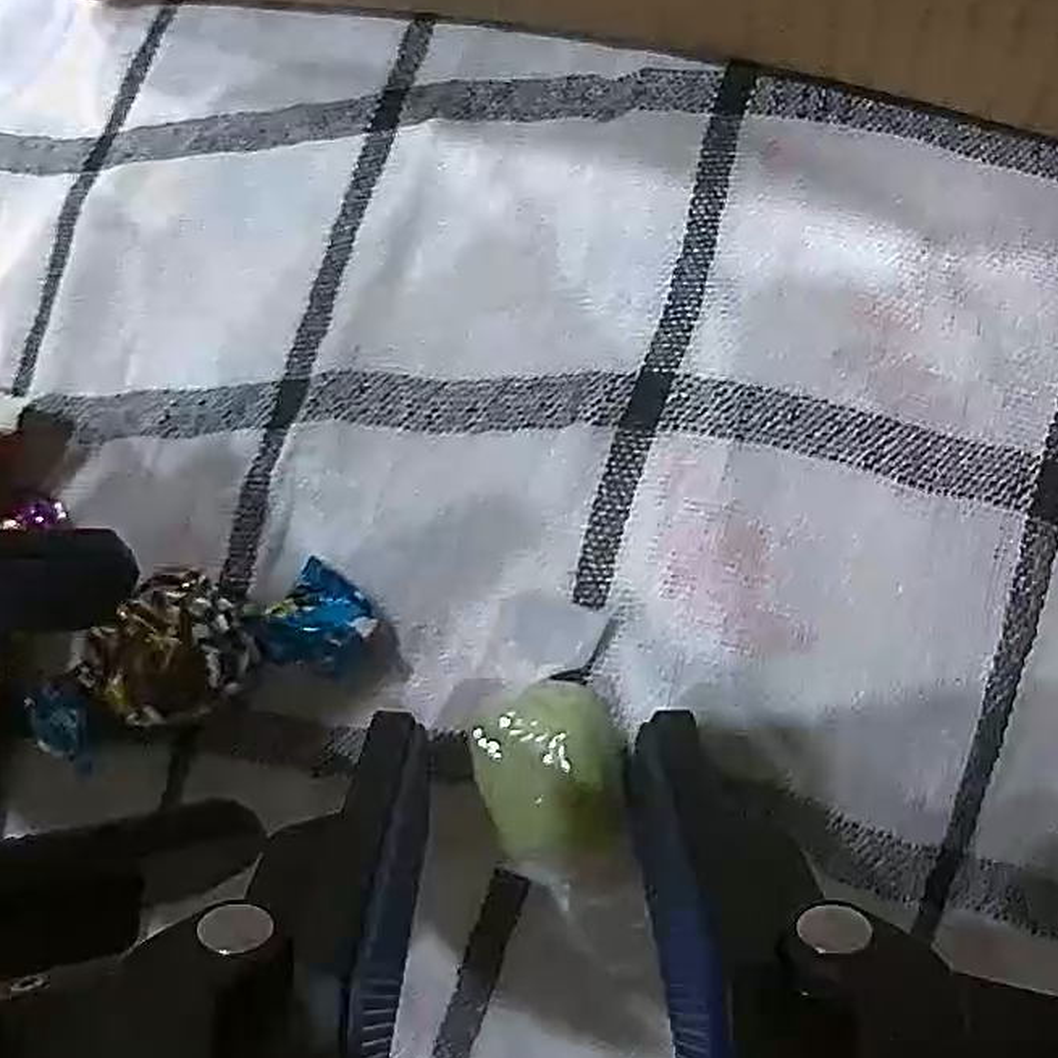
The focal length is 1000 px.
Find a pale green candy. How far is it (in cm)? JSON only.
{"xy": [546, 748], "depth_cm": 12.6}
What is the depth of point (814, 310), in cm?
13.8
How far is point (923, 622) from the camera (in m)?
0.127
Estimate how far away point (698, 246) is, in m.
0.143
